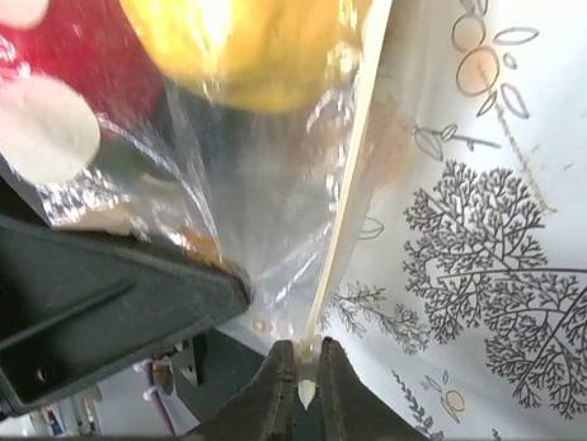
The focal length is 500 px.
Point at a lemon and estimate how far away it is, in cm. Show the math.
Location: (261, 45)
Opposite edges: (144, 45), (360, 45)
Apparent size = 360 - 144 = 216 px
True size ~ 5.1 cm
Distance = focal length * true size / apparent size = 500 * 5.1 / 216 = 11.8 cm
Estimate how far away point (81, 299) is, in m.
0.158
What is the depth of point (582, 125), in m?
0.112
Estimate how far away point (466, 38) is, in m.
0.128
